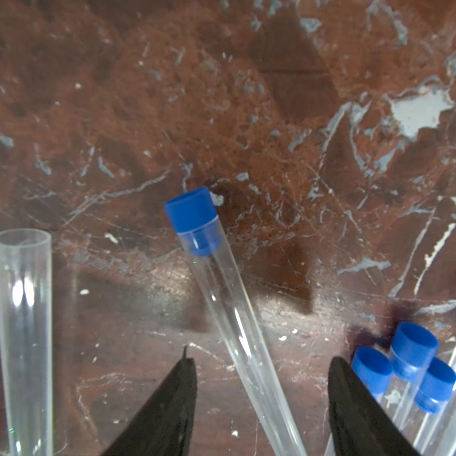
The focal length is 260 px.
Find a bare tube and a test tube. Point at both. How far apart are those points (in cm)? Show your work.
Bare tube: pixel (22, 247), depth ≈ 9.3 cm
Test tube: pixel (189, 209), depth ≈ 8.2 cm
Offset across the image ≈ 6.6 cm
Depth offset = 9.3 - 8.2 = 1.1 cm
Straight-line distance = sqrt(offset across the image^2 + depth offset^2) = sqrt(6.6^2 + 1.1^2) = 6.7 cm
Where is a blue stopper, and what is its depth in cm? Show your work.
Position in the image: (440, 377)
Opposite edges: (424, 411), (447, 365)
Span in the image = sqrt((447 - 424)^2 + (411 - 365)^2) = 51 px
True span ≈ 2.2 cm
Depth = focal length * true span / span in the image = 260 * 2.2 / 51 = 11.2 cm
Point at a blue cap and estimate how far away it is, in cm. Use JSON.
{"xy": [372, 364], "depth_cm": 10.9}
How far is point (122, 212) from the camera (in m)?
0.094
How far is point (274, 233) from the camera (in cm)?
10.0
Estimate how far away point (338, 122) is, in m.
0.089
